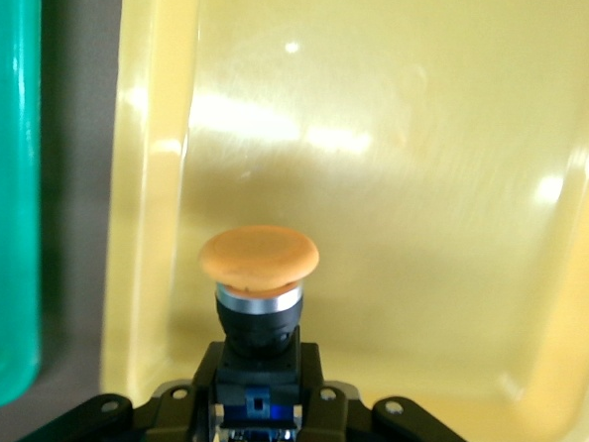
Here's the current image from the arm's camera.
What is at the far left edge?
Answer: Part of a green tray
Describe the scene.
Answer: A black gripper with a round orange tip is held over an empty, shiny yellow tray. Part of a green tray shows at the left, with a grey surface between the two.
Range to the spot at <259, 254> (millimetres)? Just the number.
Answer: 123
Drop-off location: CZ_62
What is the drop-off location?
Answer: CZ_62
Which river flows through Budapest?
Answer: The Danube
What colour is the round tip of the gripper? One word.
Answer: Orange
